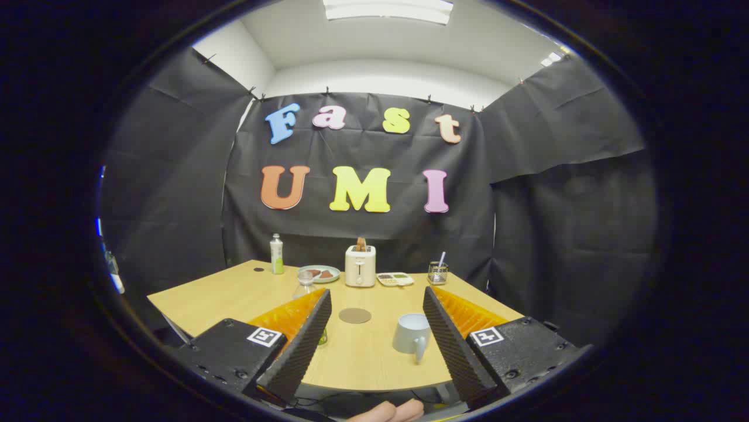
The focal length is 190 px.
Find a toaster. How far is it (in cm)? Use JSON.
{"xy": [360, 266], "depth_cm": 74.3}
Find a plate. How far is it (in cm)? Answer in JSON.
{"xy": [319, 273], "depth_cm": 85.2}
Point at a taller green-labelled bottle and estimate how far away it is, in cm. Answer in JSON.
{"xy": [277, 254], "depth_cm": 78.2}
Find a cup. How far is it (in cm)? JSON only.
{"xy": [411, 334], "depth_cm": 29.6}
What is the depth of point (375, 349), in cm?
31.2
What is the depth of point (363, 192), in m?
1.093
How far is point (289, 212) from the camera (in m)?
1.027
